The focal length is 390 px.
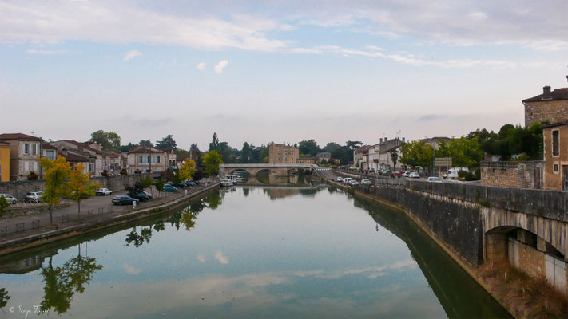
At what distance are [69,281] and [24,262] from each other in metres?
3.86

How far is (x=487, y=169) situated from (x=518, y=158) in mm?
5606

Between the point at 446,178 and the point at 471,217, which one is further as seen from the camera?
the point at 446,178

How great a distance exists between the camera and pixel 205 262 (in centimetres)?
2284

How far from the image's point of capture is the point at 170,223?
37.3 meters

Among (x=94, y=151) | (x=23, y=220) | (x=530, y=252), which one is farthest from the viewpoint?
(x=94, y=151)

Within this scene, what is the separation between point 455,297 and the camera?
17391mm

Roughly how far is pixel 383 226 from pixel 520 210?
2144 cm

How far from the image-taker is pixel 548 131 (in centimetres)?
2177

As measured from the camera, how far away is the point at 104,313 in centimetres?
1544

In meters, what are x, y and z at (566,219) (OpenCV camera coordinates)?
(8.57, 1.83, 11.80)

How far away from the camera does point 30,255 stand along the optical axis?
22.5m

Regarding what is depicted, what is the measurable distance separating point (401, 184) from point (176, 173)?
115 ft

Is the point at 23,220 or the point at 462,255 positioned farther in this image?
the point at 23,220

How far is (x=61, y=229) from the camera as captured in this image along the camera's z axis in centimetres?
2598

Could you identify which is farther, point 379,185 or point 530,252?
point 379,185

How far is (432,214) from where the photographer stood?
28.5m

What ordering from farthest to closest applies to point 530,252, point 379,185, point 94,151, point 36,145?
point 94,151 → point 379,185 → point 36,145 → point 530,252

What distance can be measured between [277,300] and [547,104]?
33630 mm

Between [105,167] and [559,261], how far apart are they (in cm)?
7345

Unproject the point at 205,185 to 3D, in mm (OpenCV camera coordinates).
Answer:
(-15171, 5031, 75500)

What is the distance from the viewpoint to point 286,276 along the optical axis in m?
20.2

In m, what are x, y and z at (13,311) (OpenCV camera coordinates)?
(-10.82, 6.08, 15.57)
